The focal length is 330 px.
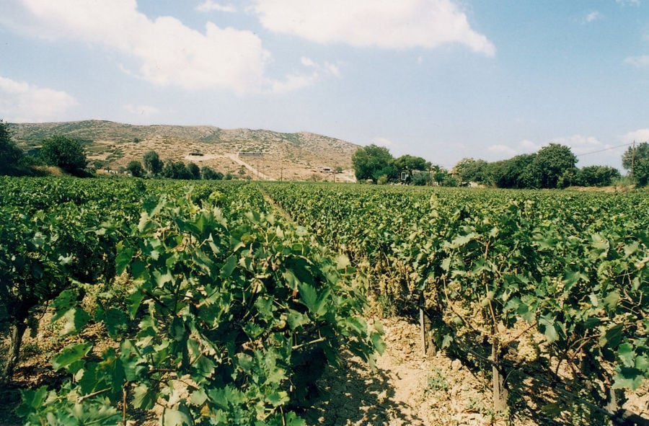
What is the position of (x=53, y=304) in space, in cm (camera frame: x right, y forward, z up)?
(-142, 173, -48)

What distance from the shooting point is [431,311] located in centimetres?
609

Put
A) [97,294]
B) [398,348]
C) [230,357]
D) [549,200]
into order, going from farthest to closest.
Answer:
[549,200] > [398,348] > [97,294] > [230,357]

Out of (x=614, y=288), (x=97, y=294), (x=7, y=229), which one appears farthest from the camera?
(x=7, y=229)

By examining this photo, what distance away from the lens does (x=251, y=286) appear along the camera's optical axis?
2020mm

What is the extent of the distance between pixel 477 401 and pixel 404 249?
2.03 meters

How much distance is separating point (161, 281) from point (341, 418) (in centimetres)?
282

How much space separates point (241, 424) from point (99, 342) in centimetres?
463

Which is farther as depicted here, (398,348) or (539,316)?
(398,348)

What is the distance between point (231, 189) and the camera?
2044cm

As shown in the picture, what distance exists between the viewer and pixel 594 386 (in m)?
3.29

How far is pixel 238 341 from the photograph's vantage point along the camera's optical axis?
2105 millimetres

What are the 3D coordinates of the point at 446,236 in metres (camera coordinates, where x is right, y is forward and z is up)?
(1.65, 4.49, -0.32)

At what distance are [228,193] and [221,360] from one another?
14.4m

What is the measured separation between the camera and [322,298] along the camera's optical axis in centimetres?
184

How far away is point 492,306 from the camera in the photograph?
12.5 feet

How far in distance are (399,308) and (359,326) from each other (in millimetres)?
5050

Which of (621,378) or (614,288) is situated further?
(614,288)

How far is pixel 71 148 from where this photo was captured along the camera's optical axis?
51750 mm

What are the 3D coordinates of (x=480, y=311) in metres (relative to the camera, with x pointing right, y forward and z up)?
(1.92, 4.05, -1.21)

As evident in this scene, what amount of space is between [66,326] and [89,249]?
3.48 m

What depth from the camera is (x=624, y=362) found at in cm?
218

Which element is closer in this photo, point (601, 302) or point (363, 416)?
point (601, 302)
